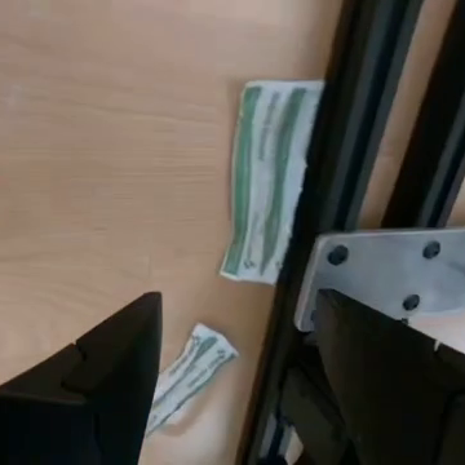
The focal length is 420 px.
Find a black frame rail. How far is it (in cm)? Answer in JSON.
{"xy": [377, 21], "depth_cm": 15.0}
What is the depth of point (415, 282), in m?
0.20
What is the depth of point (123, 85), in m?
0.14
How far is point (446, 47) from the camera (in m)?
0.18
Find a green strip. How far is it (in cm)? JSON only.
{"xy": [251, 96], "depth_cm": 16.1}
